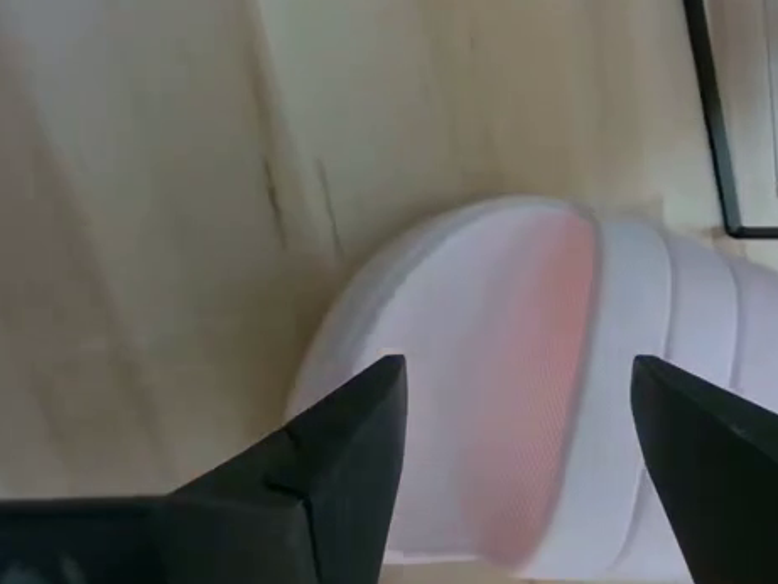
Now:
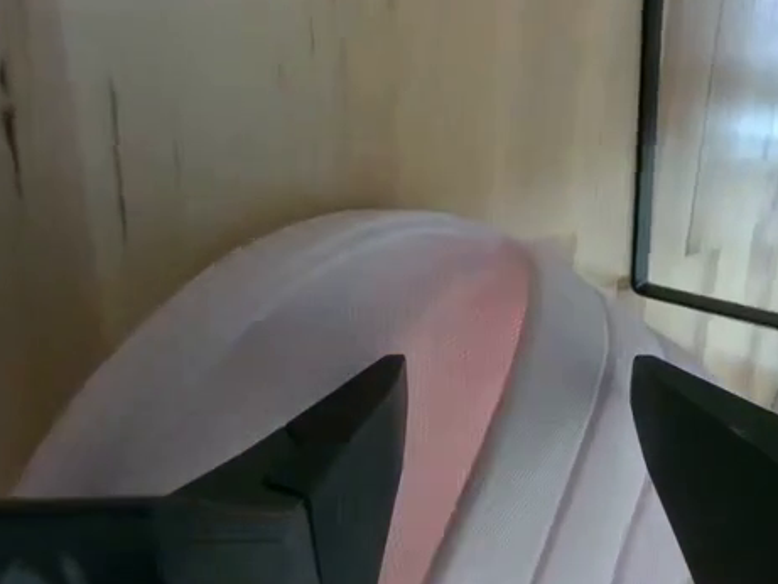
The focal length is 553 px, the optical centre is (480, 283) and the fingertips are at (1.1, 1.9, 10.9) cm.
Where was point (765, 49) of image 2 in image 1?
out of view
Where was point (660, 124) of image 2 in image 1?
[722, 86]
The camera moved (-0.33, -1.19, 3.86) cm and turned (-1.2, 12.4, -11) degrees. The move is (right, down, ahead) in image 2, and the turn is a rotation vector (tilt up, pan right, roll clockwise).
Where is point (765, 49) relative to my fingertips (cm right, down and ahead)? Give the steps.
Match in image 1: out of view, so can't triangulate
Estimated depth: about 26.4 cm
Right of the camera: about 13.8 cm
Down from the camera: about -11.3 cm
From the fingertips = (right, down, depth) - fingertips = (13.8, -11.3, 26.4) - (1.1, 1.9, 10.9) = (12.7, -13.2, 15.5) cm
Is that point where the fingertips would close? no
